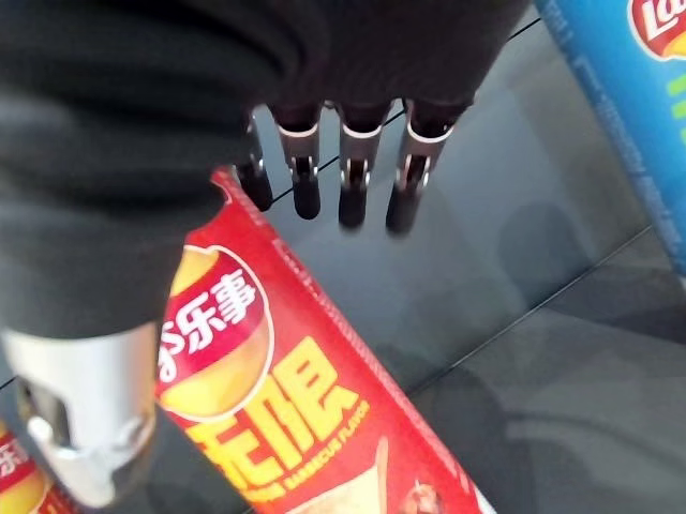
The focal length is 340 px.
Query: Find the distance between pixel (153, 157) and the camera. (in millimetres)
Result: 45 millimetres.
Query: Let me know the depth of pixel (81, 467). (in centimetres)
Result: 6.7 centimetres.
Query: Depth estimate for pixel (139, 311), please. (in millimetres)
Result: 60 millimetres.
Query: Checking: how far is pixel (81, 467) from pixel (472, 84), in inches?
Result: 4.5 inches.
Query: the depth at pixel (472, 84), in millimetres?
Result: 73 millimetres.
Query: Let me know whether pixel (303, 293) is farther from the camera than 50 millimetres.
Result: Yes.
